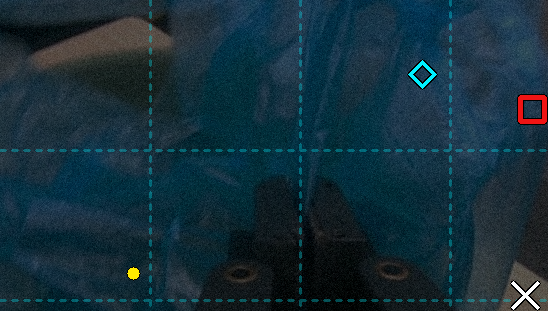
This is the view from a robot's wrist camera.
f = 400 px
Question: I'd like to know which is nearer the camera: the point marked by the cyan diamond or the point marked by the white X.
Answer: The point marked by the cyan diamond.

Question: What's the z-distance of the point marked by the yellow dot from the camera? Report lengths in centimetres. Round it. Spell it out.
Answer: Twelve centimetres.

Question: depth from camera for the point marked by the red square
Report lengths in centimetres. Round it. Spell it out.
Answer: Ten centimetres.

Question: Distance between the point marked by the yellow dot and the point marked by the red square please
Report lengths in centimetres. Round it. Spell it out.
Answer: Eleven centimetres.

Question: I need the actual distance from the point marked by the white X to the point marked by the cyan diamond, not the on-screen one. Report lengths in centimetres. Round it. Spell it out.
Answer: Thirty-eight centimetres.

